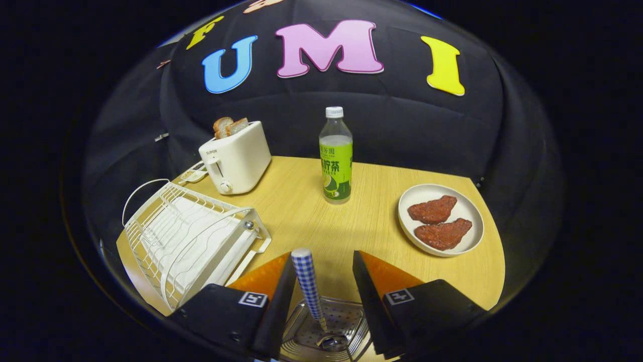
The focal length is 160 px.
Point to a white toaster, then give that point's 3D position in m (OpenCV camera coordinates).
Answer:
[236, 158], at (-0.197, -0.074, 0.320)

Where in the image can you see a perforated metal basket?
(346, 318)

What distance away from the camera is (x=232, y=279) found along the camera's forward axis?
17.7 cm

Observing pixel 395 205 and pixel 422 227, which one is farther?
pixel 395 205

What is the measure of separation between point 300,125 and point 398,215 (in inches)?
18.04

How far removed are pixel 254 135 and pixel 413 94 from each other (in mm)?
494

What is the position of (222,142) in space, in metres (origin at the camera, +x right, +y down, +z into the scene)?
(-0.228, -0.114, 0.297)

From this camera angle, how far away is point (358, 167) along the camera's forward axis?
451 mm

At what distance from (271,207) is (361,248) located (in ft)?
0.68

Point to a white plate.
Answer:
[472, 212]

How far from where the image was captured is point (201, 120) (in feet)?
1.93

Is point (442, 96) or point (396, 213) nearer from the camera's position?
point (396, 213)

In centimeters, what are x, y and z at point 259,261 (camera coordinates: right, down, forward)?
(-10.6, 13.6, 22.4)

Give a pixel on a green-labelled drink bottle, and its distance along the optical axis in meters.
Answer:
[335,156], 0.261 meters

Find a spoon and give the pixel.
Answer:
(308,284)

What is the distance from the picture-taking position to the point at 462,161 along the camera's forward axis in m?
0.47

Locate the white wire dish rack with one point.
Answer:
(186, 236)

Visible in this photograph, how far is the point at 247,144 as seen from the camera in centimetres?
35.4

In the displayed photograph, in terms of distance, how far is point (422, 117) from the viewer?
0.42 meters

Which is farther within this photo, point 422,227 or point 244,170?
point 244,170

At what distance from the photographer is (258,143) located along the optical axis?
1.361 ft

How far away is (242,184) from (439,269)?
1.457 feet

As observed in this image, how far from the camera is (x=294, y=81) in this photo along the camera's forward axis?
0.43 metres
